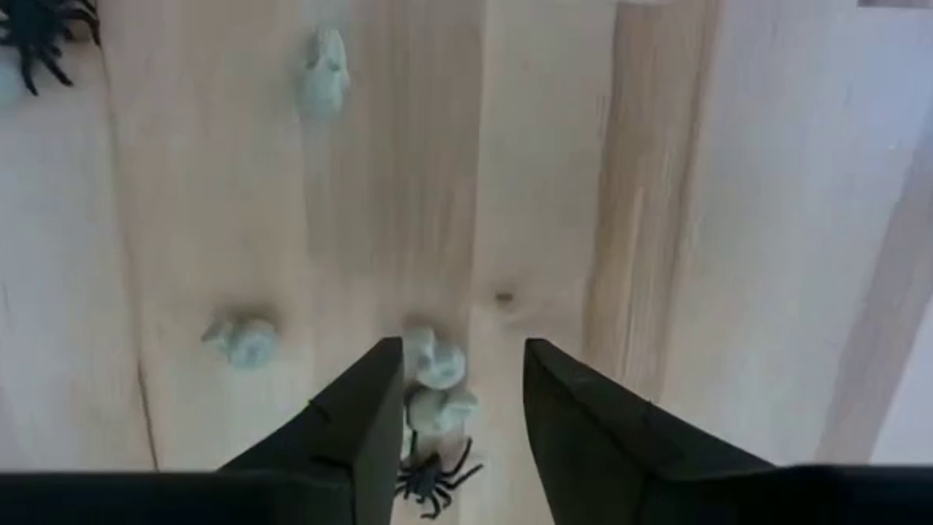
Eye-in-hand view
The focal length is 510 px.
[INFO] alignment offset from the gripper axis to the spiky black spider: left: 1 cm, then down: 5 cm
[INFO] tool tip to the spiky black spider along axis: 3 cm
